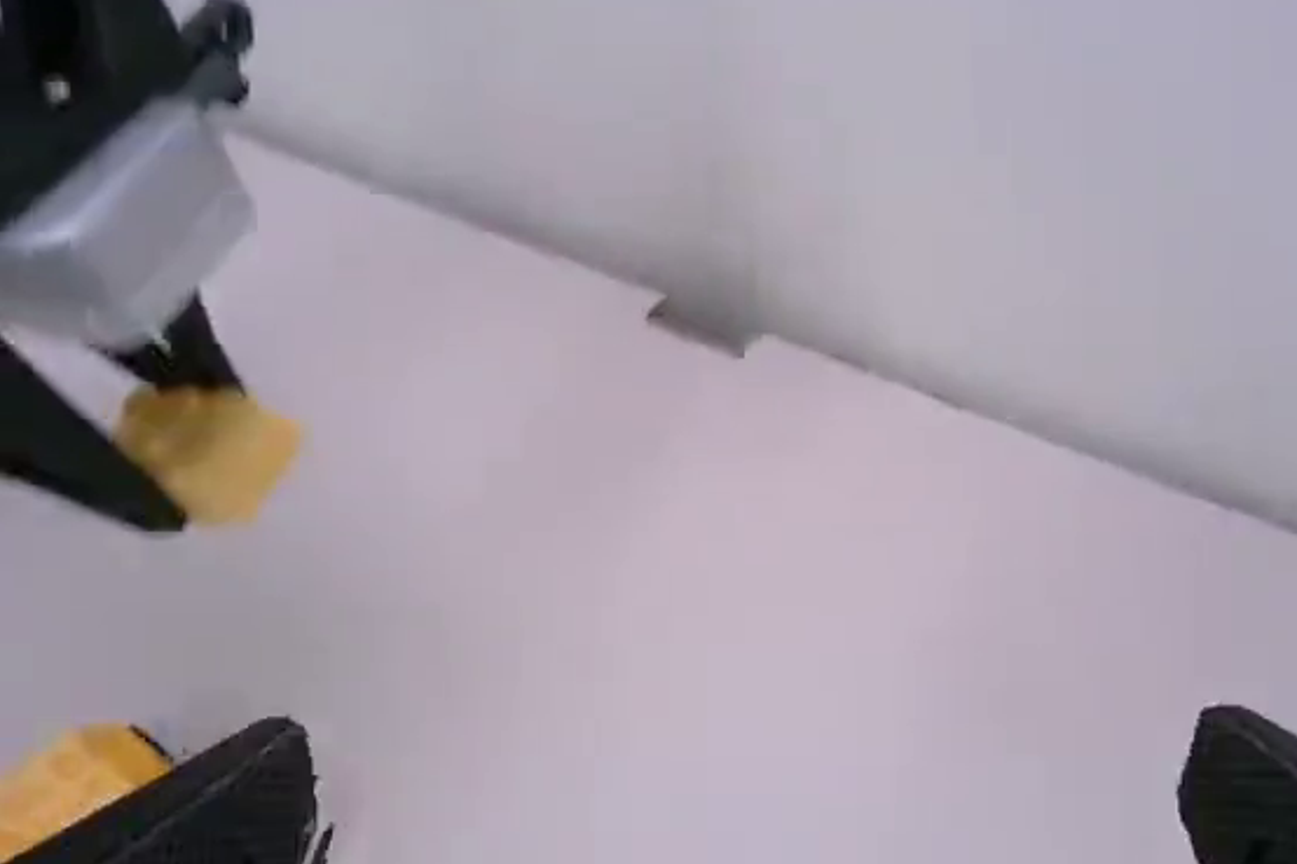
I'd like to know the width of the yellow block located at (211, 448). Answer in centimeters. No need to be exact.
approx. 3 centimeters
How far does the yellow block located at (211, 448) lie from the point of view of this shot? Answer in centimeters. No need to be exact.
approx. 24 centimeters
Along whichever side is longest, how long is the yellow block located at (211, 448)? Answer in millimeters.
approx. 47 millimeters
